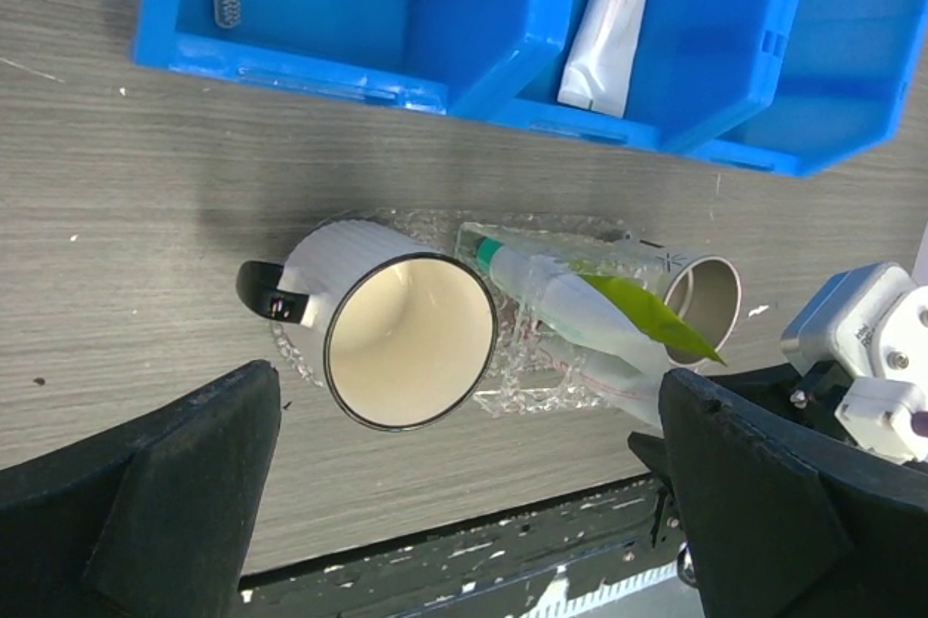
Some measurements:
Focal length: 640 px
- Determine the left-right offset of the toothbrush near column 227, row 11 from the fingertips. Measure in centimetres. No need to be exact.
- 12 centimetres left
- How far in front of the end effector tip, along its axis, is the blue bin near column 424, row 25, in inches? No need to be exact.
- roughly 10 inches
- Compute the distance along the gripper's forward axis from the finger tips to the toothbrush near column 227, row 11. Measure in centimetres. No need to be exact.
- roughly 22 centimetres
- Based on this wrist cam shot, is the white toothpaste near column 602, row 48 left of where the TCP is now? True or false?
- false
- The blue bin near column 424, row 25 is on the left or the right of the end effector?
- left
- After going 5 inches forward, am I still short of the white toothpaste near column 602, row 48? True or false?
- true
